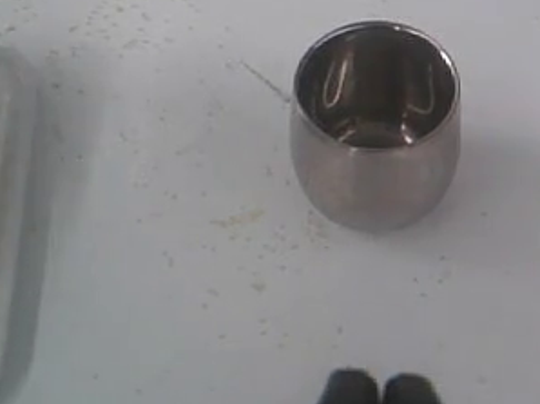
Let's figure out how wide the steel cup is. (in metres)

0.07

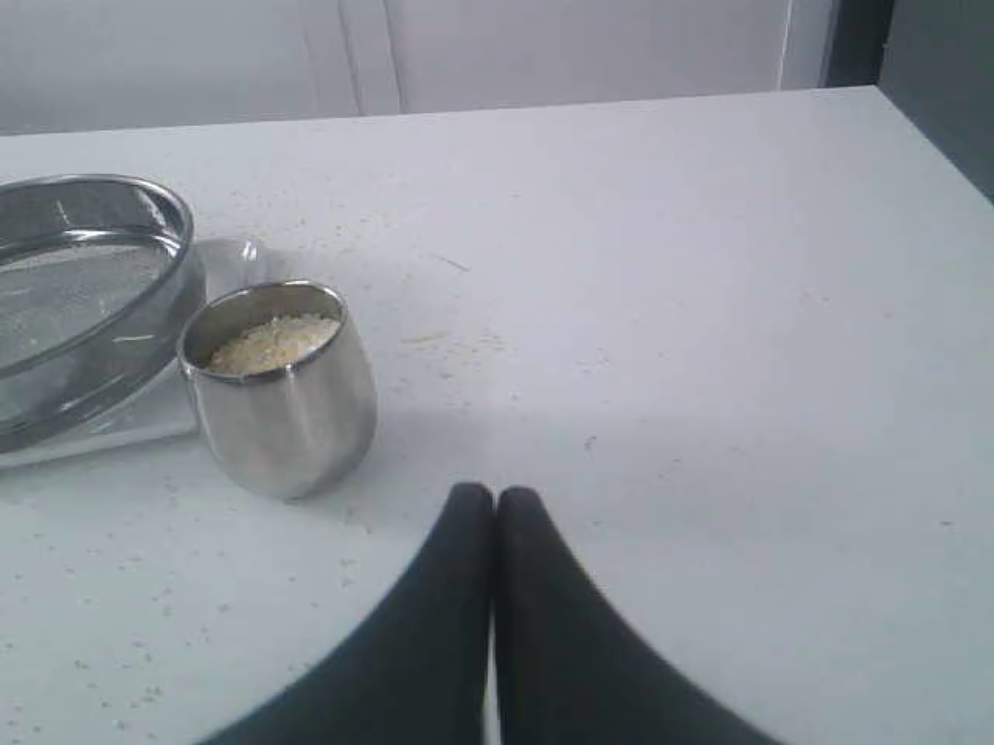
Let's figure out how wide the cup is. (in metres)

0.07

